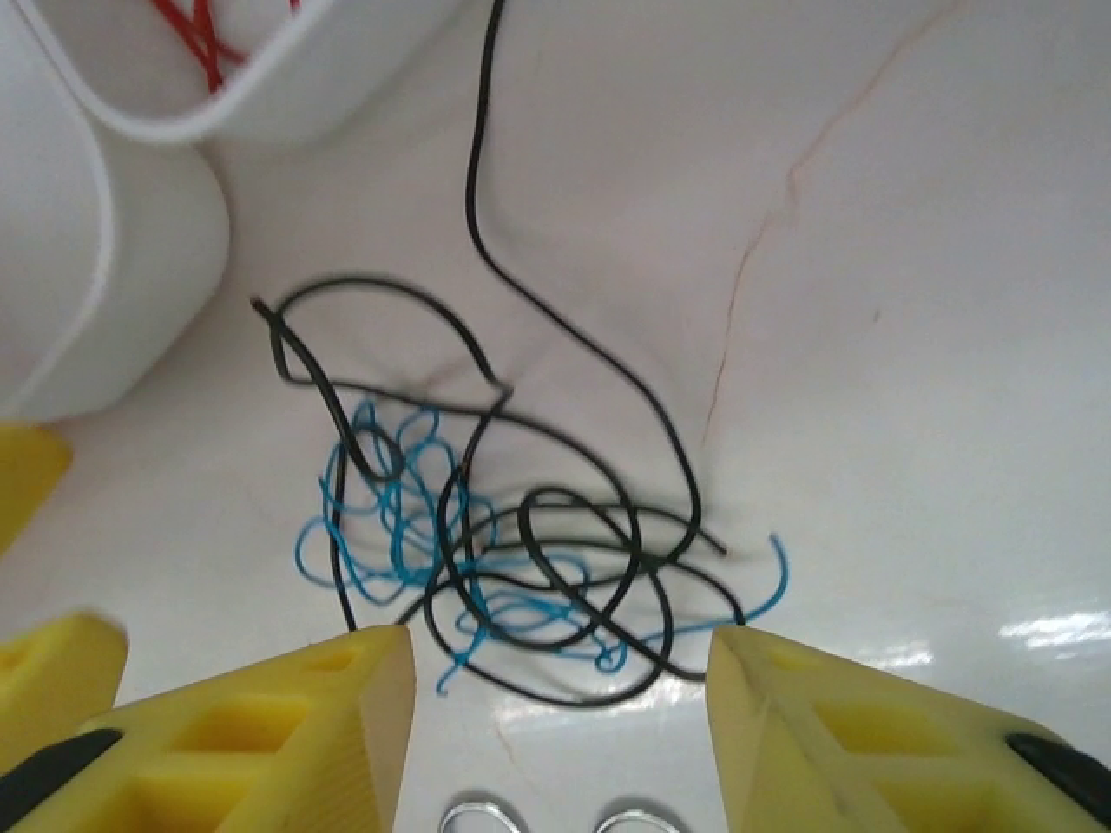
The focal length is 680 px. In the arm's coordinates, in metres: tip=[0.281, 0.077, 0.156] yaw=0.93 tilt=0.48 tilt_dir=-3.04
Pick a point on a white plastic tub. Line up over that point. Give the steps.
White plastic tub: at (325, 56)
Going straight down, the gripper lands at: (703, 472)
Gap right in the picture: about -0.105 m
Gap up in the picture: about 0.125 m
Picture right, in the arm's axes = (cos(yaw), sin(yaw)) = (cos(0.93), sin(0.93)) = (0.598, 0.802)
Picture up, in the arm's axes = (-sin(yaw), cos(yaw)) = (-0.802, 0.598)
Move = gap right * picture right + gap up * picture up = -0.105 * (0.598, 0.802) + 0.125 * (-0.802, 0.598) = (-0.163, -0.009) m
Goal = tip + move = (0.281, 0.077) + (-0.163, -0.009) = (0.118, 0.068) m
Distance to move = sqrt((-0.163)^2 + (-0.009)^2) = 0.163 m
Lined up before the move (within 0.02 m)? 0.163 >= 0.02, so no
